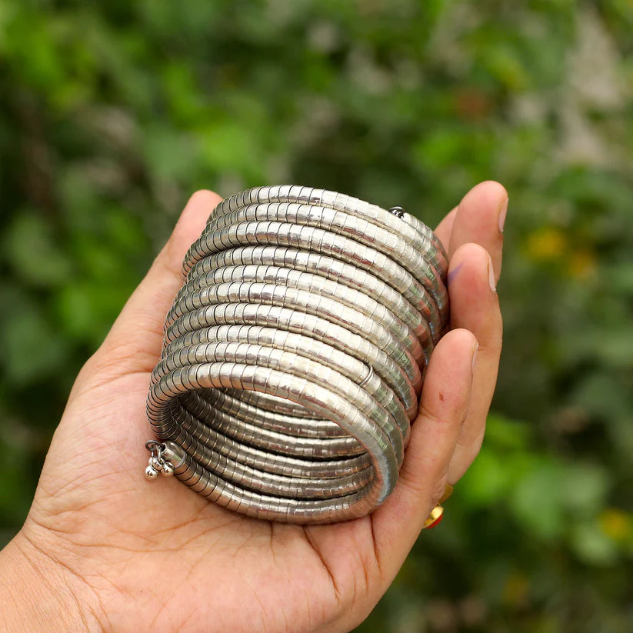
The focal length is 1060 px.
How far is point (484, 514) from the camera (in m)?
0.340
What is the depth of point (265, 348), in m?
0.236
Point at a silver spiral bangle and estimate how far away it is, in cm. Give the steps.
Position in the image: (298, 354)
Endpoints: (240, 511), (355, 199)
Apparent size = sqrt((355 - 240)^2 + (511 - 199)^2) = 333 px
True size ≈ 7.8 cm
Depth = focal length * true size / apparent size = 1060 * 7.8 / 333 = 24.8 cm
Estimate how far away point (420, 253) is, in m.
0.256
